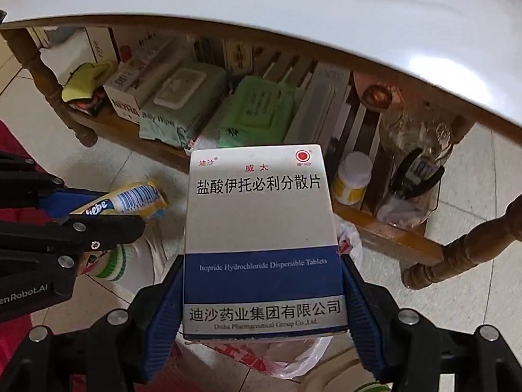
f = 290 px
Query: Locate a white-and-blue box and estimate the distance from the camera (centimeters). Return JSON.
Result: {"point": [260, 235], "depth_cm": 11.1}
